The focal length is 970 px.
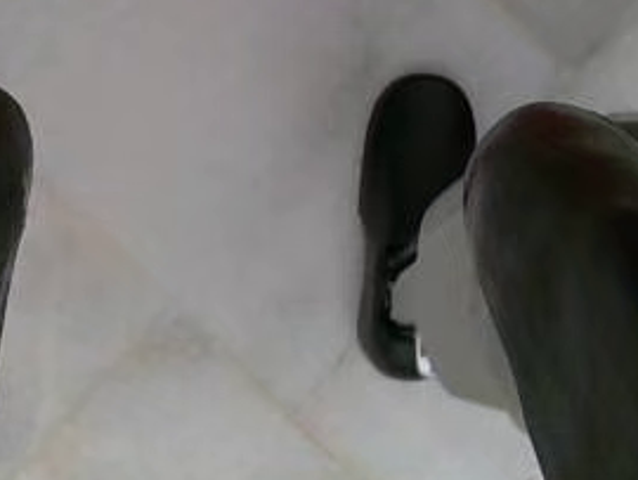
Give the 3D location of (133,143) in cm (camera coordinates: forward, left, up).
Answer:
(63.4, 12.4, 6.4)

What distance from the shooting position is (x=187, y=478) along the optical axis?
2.232ft

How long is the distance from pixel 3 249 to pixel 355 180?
1.834ft

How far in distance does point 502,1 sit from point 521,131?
553 mm

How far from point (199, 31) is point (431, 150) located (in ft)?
0.549

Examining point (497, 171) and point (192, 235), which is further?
point (192, 235)

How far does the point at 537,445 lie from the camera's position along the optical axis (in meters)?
0.098

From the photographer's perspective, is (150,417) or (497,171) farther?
(150,417)

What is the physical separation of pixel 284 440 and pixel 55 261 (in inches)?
7.74

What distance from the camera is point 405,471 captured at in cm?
68.3

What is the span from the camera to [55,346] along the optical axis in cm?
65.8

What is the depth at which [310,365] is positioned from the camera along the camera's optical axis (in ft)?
2.188

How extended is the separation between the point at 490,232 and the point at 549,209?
1.4 cm

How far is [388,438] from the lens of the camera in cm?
67.8

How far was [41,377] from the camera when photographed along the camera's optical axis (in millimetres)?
662

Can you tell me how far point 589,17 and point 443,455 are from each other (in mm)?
303

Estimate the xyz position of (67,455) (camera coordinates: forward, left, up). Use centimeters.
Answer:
(67.4, 17.5, -14.8)

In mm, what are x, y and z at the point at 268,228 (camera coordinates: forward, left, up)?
(649, 35, 8)

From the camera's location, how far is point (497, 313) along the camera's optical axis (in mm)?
106

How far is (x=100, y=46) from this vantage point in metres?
0.620
